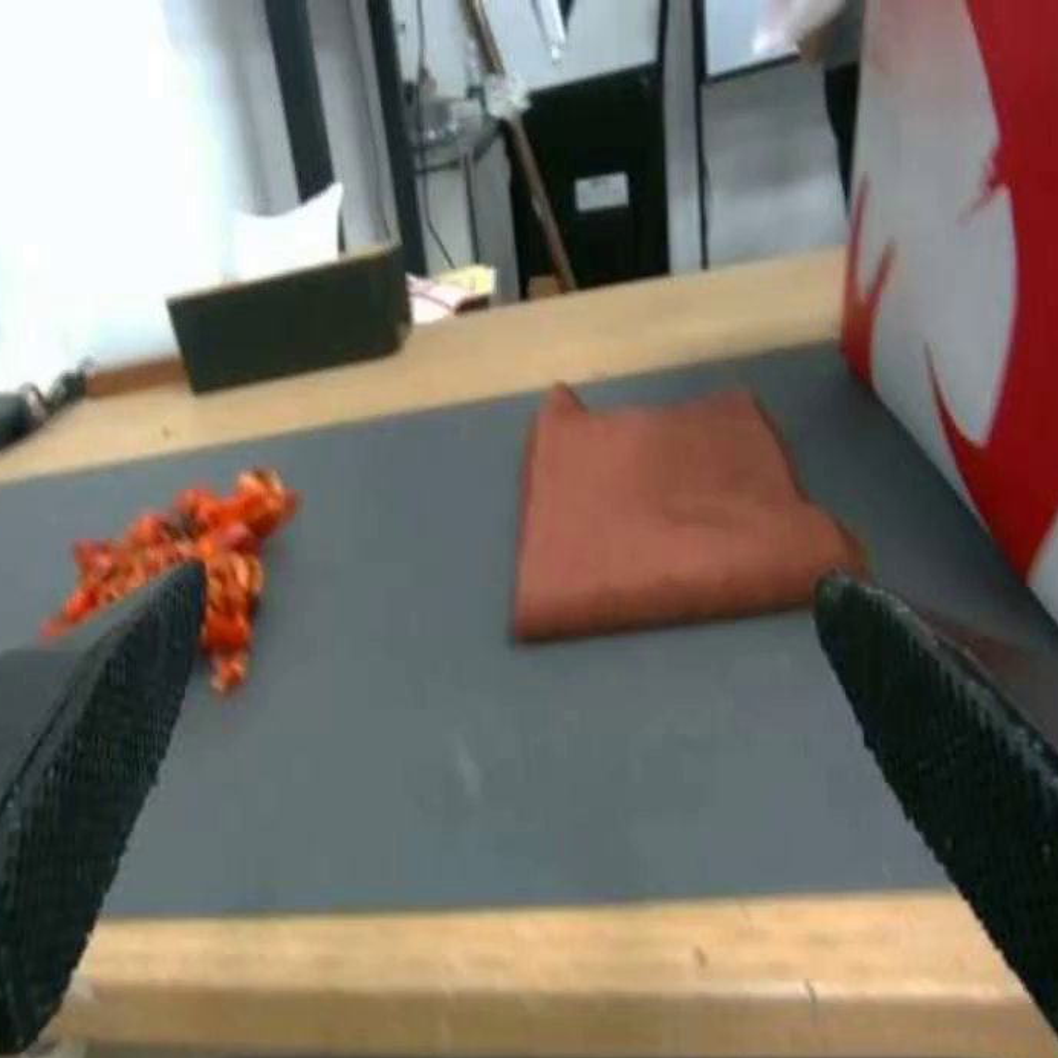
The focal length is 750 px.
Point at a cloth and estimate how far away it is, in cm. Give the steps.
Location: (668, 514)
Edges: (522, 512), (824, 512)
Span in pixels = 824 − 522 = 302 px
Physical span ≈ 14.2 cm
Distance from the camera = focal length × physical span ÷ span in pixels = 750 × 14.2 ÷ 302 = 35.3 cm
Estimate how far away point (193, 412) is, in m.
0.747
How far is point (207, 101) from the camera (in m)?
0.850
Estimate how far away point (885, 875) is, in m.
0.218
